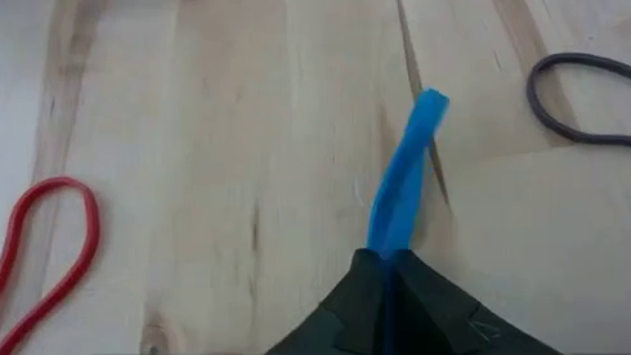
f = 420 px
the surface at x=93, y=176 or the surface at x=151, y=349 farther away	the surface at x=93, y=176
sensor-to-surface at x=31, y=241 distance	126 mm
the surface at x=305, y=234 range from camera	112 mm
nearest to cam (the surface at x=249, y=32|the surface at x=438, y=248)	the surface at x=438, y=248
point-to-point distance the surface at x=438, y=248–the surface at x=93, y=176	105 mm
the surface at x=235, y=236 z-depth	116 mm
